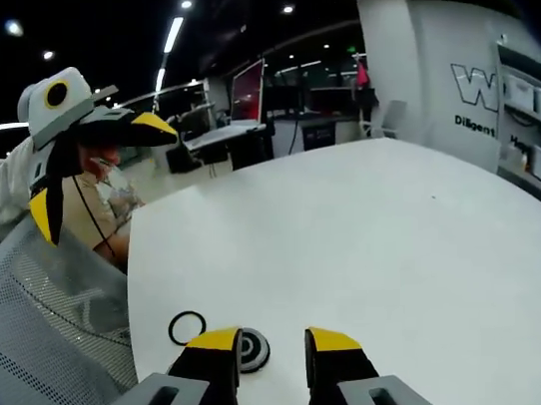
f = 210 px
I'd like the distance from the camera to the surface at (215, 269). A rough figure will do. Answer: Roughly 26 centimetres.
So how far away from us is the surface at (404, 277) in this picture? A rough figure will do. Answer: It's 21 centimetres away.
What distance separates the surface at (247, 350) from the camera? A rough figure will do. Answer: 14 centimetres, roughly.
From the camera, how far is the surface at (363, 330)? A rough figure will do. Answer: About 16 centimetres.
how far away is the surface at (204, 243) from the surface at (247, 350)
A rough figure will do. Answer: ~20 centimetres
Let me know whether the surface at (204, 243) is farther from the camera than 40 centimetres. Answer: No
